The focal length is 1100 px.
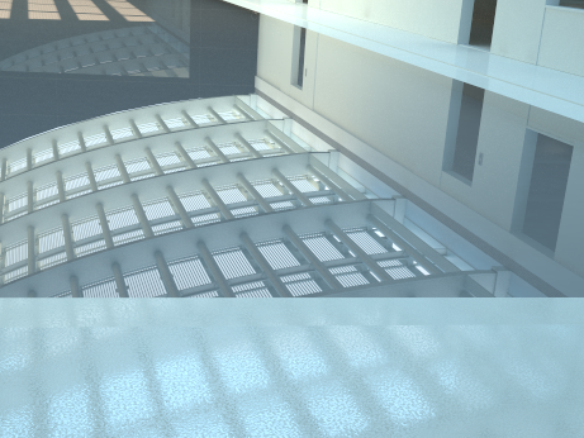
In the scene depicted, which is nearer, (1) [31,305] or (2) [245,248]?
(1) [31,305]

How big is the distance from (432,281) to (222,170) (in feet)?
10.3

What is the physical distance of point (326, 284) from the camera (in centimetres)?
578

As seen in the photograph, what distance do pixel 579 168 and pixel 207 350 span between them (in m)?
6.05

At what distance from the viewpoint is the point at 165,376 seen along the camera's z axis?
4.18 metres

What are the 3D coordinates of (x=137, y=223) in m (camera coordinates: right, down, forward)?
(-0.93, 0.03, 6.85)

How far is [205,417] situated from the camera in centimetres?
381

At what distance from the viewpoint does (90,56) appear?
16.9 m

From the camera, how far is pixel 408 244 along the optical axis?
265 inches

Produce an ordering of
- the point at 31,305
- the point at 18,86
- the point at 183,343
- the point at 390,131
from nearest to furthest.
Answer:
the point at 183,343 → the point at 31,305 → the point at 390,131 → the point at 18,86

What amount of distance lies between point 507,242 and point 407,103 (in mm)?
6860

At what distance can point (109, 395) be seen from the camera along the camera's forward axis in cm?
395

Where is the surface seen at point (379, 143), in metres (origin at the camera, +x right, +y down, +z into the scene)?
(0.78, -0.64, 10.52)

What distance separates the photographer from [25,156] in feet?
28.9

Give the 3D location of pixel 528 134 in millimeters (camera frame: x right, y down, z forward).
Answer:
(2348, -784, 11686)

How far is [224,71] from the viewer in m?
16.0

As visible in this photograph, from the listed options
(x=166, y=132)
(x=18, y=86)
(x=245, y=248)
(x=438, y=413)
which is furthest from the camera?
(x=18, y=86)

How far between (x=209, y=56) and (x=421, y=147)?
26.7ft

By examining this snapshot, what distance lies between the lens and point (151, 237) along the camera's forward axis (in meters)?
6.53

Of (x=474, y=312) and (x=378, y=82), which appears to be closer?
(x=474, y=312)

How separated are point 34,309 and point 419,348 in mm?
1728

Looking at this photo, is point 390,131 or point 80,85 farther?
point 80,85

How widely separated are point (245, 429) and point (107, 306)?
5.23 feet
